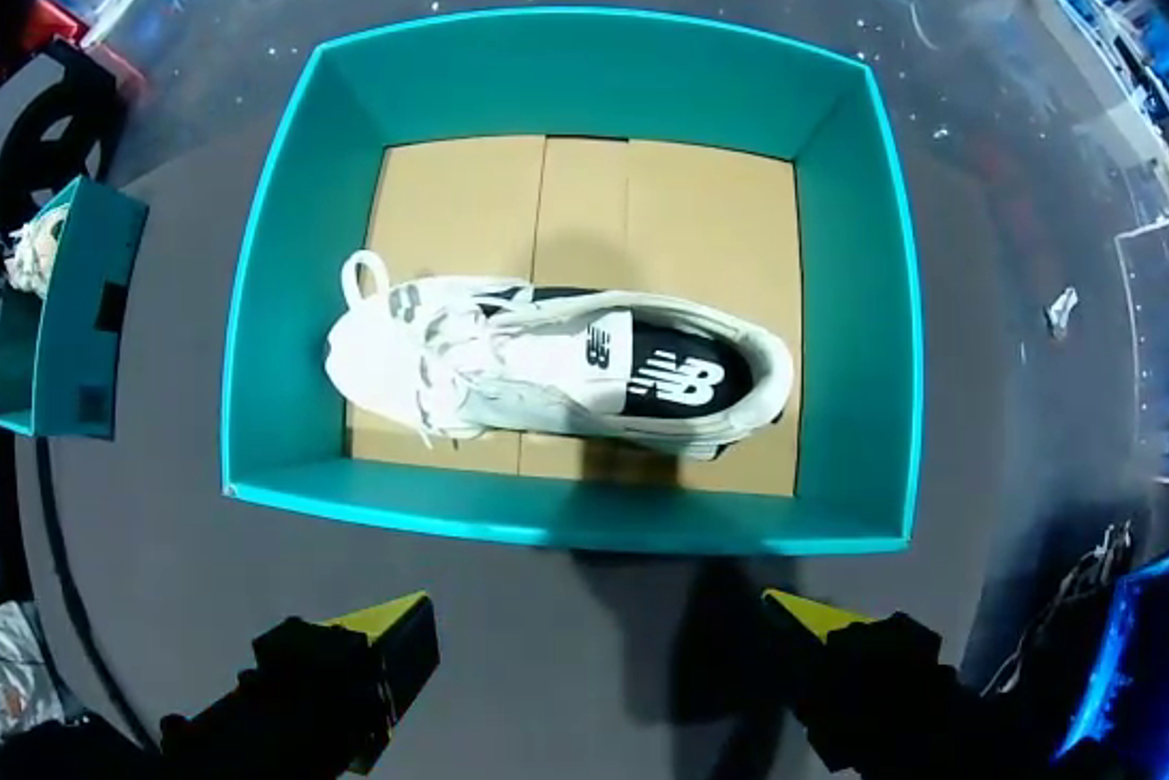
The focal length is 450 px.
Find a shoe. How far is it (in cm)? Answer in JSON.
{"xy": [456, 357], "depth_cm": 23.1}
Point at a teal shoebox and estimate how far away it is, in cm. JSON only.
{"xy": [541, 69], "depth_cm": 23.0}
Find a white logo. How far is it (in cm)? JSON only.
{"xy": [684, 383], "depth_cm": 27.3}
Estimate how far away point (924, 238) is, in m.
0.324
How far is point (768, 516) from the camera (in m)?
0.240
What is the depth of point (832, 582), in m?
0.333
